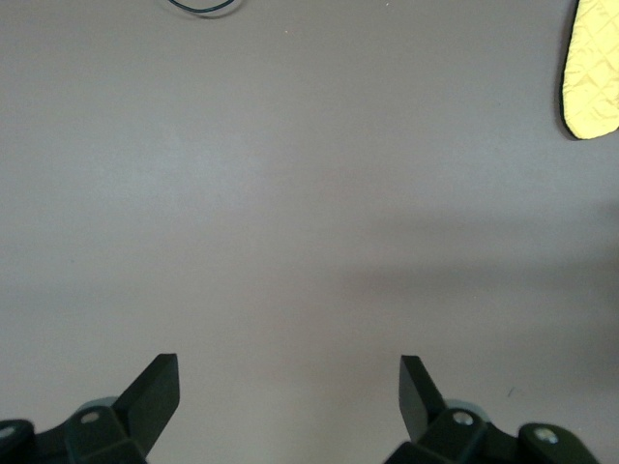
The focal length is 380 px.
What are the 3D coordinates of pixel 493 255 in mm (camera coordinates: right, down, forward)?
(290, 31, 598)

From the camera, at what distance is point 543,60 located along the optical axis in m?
0.565

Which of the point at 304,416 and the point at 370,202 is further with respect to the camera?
the point at 304,416

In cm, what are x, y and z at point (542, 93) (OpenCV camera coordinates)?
(35.2, -22.0, 57.0)

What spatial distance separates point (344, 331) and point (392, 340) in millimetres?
80

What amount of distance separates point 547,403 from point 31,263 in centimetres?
88.1

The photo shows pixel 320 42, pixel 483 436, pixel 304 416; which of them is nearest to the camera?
pixel 483 436

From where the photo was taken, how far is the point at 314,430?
0.630m

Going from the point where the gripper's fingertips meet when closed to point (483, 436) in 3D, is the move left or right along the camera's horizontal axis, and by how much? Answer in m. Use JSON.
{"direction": "right", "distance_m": 0.055}

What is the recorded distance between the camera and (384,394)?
24.54 inches

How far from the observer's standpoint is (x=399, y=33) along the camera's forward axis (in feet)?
1.834

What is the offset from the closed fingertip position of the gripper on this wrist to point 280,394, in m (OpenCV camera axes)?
(-0.044, 0.202, 0.457)

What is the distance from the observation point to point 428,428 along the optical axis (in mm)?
104

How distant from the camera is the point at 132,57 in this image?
0.559 metres

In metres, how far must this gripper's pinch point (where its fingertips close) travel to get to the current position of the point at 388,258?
0.453

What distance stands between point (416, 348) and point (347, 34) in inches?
19.87

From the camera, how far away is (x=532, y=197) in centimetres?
58.8

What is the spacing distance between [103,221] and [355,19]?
49.5 centimetres

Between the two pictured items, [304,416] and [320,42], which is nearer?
[320,42]

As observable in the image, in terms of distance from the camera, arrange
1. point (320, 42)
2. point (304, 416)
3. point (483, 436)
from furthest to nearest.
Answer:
point (304, 416) > point (320, 42) > point (483, 436)

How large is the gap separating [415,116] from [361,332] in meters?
0.351

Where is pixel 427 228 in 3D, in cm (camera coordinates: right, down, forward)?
(18.2, -1.2, 59.2)

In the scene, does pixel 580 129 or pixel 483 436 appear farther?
pixel 580 129

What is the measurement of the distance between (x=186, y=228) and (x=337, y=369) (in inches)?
13.18

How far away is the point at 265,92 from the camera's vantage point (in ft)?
1.860

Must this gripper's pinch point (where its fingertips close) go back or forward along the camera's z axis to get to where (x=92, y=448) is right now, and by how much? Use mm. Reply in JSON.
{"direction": "back", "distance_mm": 74}

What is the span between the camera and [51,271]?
59.4 cm
